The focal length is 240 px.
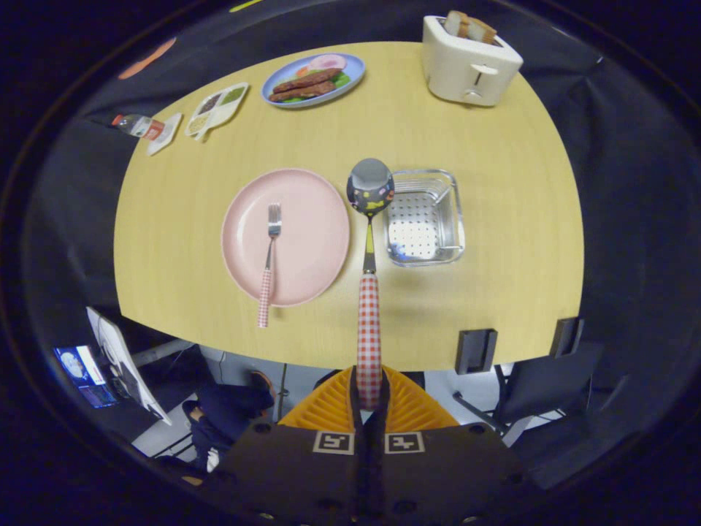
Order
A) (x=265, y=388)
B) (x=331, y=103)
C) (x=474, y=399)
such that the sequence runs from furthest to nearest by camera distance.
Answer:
1. (x=265, y=388)
2. (x=474, y=399)
3. (x=331, y=103)

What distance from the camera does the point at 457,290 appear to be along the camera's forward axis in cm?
28.9

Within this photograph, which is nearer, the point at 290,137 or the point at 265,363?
the point at 290,137

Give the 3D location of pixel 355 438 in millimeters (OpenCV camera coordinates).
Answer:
(-1, 70, 59)

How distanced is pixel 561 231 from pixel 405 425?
1.259 feet

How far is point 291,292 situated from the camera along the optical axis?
31.5 cm

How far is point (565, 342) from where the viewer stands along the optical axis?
238 millimetres

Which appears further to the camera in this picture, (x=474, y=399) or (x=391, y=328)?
(x=474, y=399)

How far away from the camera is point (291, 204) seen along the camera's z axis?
0.32 m

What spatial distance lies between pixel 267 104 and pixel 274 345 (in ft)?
1.62

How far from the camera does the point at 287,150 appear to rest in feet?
1.05

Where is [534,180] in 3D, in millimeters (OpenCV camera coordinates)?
(280, -152, 260)

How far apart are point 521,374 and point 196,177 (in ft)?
3.43

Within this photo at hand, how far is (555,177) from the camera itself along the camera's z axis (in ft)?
0.82

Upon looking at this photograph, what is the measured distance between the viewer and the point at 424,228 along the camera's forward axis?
0.938 ft

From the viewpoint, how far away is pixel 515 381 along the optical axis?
526mm

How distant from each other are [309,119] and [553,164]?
1.394 feet

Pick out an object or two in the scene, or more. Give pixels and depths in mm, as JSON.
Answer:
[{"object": "tabletop", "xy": [488, 292], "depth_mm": 281}, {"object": "steel spoon", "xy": [369, 321], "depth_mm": 137}]
